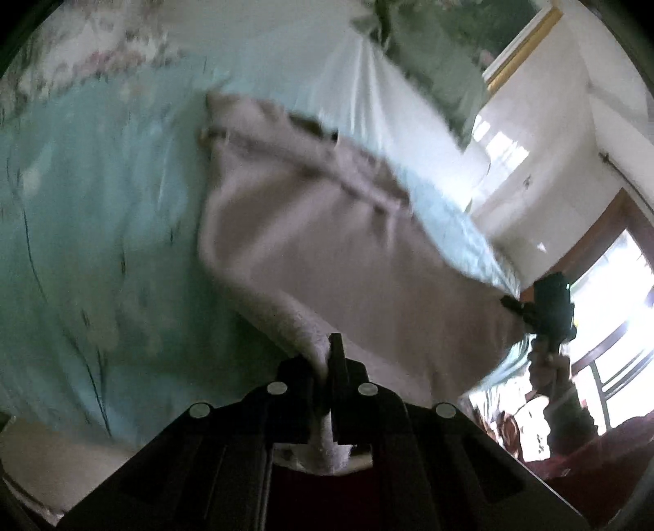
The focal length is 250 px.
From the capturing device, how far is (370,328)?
0.822 feet

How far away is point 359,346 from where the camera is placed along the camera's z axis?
0.740 feet

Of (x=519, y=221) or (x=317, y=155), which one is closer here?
(x=317, y=155)

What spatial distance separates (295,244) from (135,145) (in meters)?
0.238

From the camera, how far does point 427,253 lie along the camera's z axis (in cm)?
41.6

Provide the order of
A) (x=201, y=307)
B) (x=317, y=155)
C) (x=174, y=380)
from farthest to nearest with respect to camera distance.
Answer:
(x=317, y=155), (x=201, y=307), (x=174, y=380)

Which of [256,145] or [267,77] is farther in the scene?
[267,77]

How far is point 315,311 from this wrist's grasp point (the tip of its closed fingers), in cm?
9.4

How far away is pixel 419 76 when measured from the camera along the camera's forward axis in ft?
1.844

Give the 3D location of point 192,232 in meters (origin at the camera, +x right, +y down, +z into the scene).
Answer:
(-0.110, -0.033, 0.195)

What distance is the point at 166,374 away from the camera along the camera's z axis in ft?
0.430

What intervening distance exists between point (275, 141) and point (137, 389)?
380mm

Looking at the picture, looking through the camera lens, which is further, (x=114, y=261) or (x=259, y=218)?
(x=259, y=218)

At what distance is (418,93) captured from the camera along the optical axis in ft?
2.031

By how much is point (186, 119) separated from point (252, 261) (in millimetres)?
284

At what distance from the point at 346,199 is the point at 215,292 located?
299mm

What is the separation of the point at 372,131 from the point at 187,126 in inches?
22.89

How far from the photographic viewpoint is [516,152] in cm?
108.9

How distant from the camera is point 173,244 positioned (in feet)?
0.586

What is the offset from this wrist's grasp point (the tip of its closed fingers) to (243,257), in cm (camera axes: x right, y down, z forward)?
(-6.5, -4.6, 7.4)

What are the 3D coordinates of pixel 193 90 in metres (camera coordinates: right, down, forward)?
(-0.249, -0.355, 0.351)

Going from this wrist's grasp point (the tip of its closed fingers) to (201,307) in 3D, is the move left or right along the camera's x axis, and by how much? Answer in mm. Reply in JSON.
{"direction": "left", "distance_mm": 85}

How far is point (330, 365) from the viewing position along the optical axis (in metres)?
0.094

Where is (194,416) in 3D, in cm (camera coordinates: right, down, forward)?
(-3.9, 4.5, 6.1)

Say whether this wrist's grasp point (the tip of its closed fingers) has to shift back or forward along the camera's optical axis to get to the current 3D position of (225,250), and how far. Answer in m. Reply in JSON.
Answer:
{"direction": "forward", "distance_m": 0.067}

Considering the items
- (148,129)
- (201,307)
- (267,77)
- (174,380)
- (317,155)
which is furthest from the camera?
(267,77)

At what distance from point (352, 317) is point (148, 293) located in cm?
18.4
